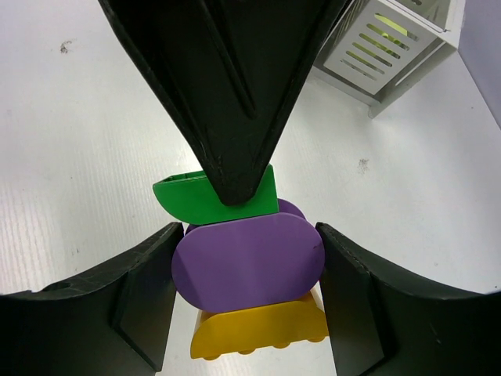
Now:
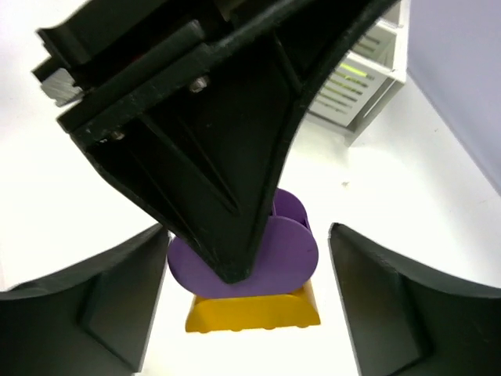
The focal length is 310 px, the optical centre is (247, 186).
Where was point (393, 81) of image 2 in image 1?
[440, 44]
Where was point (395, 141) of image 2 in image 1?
[425, 117]
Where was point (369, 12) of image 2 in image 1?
moved
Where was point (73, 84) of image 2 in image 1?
moved
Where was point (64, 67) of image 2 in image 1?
moved
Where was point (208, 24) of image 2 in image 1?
moved
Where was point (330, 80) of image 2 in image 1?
[364, 36]
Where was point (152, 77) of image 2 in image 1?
moved
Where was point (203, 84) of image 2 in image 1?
out of view
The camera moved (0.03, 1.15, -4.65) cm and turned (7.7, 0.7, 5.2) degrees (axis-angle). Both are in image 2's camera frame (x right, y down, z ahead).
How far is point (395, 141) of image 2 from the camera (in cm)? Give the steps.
Match in image 1: (425, 117)
Lens distortion: small
Without the rotation = (425, 117) rotated by (-7.7, -0.7, -5.2) degrees = (411, 145)
Shift in x = 411 - 395 = 16 px
Pixels from centre = 411 - 247 = 164 px
Depth = (focal length * move right - pixels from centre * move ahead) / shift = (310 * 0.03 - 164 * (-4.65)) / 16 = (9.3 - (-762.6)) / 16 = 771.9 / 16 = 48.2 cm
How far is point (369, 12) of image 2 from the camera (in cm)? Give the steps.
Match in image 1: it moved, so can't triangulate
Depth by eye ≈ 6.7 cm
